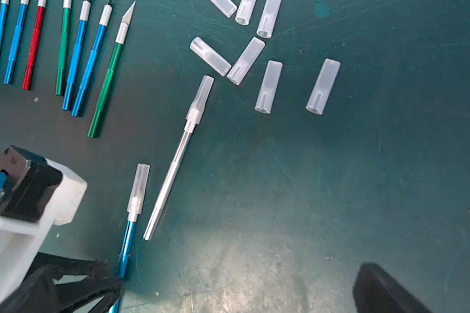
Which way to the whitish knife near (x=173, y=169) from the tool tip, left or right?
left
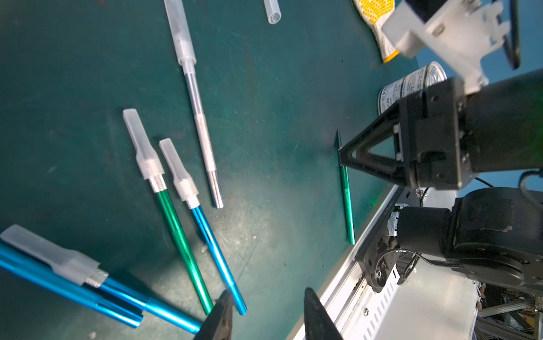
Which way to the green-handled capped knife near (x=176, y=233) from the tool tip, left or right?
left
